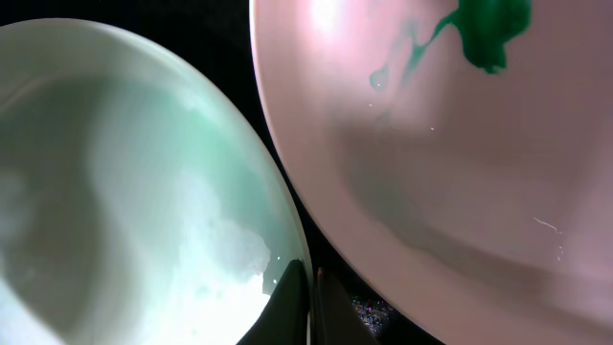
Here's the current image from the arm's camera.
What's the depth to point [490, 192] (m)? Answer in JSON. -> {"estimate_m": 0.083}
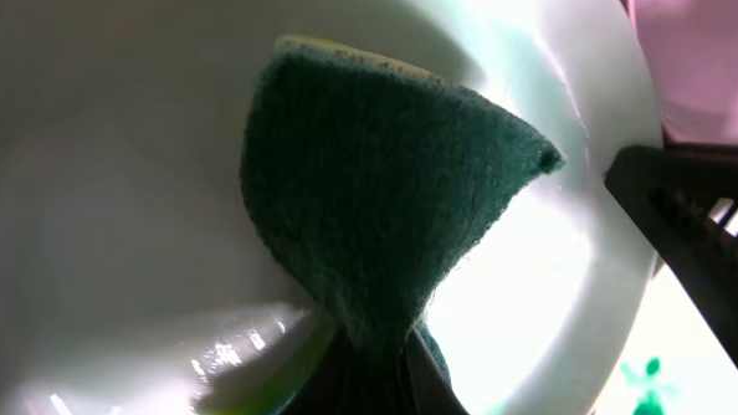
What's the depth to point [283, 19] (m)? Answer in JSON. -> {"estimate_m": 0.088}
